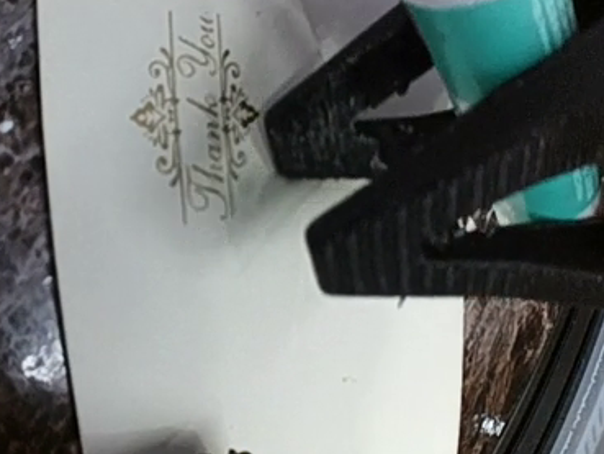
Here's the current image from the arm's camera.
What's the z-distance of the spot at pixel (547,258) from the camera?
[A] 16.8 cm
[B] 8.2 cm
B
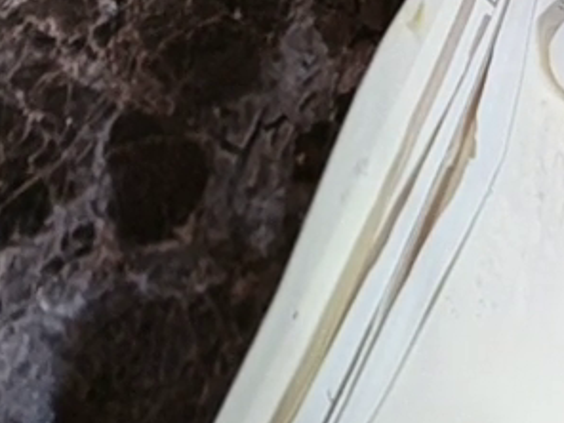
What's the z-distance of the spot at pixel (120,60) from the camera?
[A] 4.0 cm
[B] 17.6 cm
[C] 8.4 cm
C
